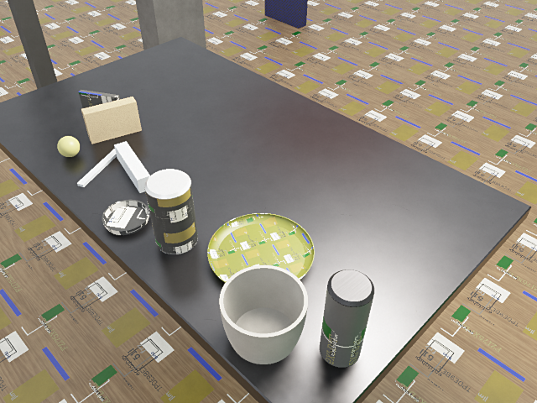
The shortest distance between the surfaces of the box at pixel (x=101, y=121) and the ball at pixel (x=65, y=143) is 27 mm.
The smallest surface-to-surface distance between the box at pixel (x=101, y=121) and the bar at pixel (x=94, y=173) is 44 mm.
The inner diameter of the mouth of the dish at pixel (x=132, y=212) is 70 mm.
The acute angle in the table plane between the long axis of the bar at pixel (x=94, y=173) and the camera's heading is 22 deg.
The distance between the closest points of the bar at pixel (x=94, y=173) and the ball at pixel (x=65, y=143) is 52 mm.
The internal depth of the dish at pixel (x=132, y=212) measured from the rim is 9 mm.
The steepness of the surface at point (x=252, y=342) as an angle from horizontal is 88 deg.
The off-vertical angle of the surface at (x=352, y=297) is 88 deg.
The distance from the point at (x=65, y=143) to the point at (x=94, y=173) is 84 mm.
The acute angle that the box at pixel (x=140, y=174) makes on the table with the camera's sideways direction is 58 deg.
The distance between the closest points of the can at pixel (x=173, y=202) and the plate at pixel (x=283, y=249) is 23 mm.
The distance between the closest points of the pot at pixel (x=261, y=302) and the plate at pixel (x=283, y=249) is 10 mm.
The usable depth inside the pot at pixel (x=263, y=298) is 74 mm.
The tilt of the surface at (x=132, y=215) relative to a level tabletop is 0 deg.
